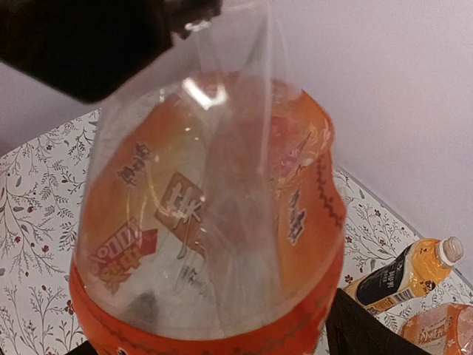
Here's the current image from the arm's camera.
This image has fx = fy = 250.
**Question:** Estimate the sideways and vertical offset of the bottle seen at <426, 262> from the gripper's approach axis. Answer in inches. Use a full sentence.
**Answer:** To line the gripper up with the bottle seen at <426, 262> in its own frame, it should move 7.8in to the right and 3.2in down.

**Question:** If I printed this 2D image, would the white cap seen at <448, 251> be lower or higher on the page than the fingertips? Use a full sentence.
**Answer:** The white cap seen at <448, 251> is higher in the 2D image.

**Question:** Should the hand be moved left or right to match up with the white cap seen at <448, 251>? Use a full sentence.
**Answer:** With the gripper as reference, the white cap seen at <448, 251> sits to the right.

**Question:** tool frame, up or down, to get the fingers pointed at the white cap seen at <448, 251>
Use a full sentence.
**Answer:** For pointing at the white cap seen at <448, 251>, the required vertical shift in the gripper's own frame is down.

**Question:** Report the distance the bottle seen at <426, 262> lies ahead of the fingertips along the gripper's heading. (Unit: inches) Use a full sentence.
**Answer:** The approach depth from the fingertips to the bottle seen at <426, 262> is about 3.2in.

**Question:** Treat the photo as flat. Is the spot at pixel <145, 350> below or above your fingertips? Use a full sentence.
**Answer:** In the photo, the spot at pixel <145, 350> is below the fingertips.

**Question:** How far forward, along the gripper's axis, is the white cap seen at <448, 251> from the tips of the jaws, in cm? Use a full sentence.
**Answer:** Moving straight along its axis, the tool tip reaches the level of the white cap seen at <448, 251> after 7.4cm.

